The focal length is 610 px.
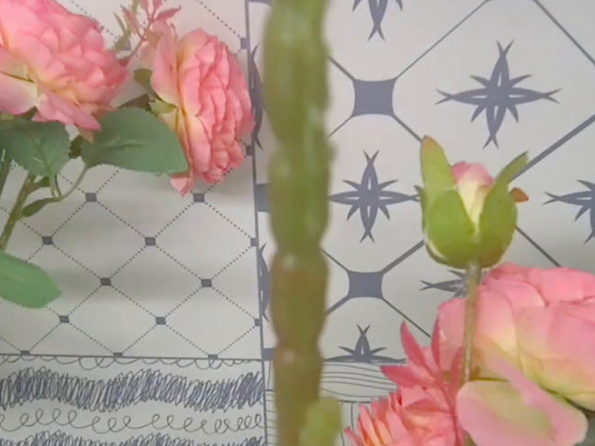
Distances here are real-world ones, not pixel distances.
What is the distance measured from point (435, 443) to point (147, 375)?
0.981 feet

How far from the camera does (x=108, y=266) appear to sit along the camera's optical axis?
40.1cm

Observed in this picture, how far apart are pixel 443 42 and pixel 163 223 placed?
0.193 m

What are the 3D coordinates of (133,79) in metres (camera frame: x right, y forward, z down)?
(-0.071, 0.269, -0.056)

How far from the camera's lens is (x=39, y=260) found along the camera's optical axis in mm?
402

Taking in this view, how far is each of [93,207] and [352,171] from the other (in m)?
0.164

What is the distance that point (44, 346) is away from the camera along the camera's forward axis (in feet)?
1.401

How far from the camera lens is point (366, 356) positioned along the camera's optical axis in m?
0.417

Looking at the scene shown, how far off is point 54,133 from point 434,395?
0.178m

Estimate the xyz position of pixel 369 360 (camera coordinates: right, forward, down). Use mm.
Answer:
(49, 418, 90)

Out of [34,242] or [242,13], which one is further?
[34,242]

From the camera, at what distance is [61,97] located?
24.1cm

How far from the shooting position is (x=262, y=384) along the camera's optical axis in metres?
0.429

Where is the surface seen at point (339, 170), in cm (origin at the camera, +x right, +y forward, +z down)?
(2.4, 37.0, -2.8)

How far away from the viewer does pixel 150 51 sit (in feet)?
0.908

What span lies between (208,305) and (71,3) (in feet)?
0.610

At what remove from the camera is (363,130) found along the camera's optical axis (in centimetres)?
36.1

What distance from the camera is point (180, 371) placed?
0.429 m

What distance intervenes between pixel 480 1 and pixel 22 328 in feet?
1.149

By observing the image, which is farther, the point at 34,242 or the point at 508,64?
the point at 34,242
